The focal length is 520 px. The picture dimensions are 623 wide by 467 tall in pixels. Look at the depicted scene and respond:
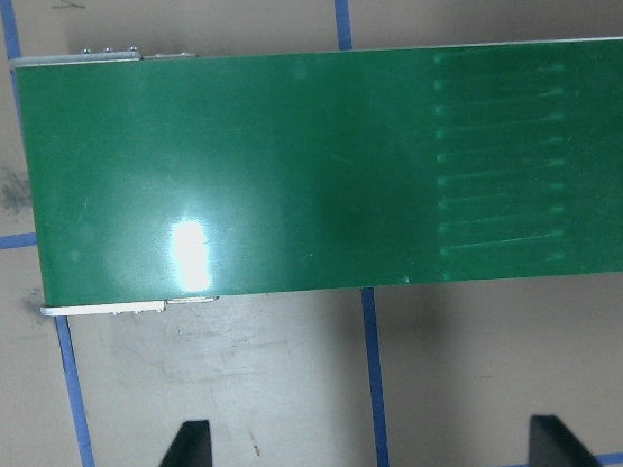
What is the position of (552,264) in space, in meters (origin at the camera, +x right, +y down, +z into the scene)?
(0.161, 0.021, 0.342)

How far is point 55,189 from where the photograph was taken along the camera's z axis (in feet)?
1.104

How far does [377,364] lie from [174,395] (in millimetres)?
167

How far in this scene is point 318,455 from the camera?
0.429 metres

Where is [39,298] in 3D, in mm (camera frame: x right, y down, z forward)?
(-213, 51, 413)

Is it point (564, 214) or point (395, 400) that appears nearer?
point (564, 214)

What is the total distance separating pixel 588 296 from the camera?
412 millimetres

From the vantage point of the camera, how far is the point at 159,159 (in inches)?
13.21

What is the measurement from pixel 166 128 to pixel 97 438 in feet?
0.874

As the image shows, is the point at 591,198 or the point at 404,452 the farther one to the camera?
the point at 404,452

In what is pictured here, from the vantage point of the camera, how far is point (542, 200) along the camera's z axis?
33.9 cm

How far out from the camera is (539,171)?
33.7 cm

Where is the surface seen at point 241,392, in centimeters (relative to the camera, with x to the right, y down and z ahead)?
(-5.7, 12.9, 42.3)

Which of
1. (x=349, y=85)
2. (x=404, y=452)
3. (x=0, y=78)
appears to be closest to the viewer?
(x=349, y=85)

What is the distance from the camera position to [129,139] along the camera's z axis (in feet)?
1.094

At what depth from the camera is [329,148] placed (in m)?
0.335

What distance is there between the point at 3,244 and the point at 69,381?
119 millimetres

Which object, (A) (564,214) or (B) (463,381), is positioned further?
(B) (463,381)

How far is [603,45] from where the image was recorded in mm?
327

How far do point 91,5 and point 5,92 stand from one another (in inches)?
3.63

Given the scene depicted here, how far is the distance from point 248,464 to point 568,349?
11.02 inches

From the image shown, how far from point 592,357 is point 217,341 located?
306 mm

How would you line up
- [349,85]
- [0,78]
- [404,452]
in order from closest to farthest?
[349,85] → [0,78] → [404,452]
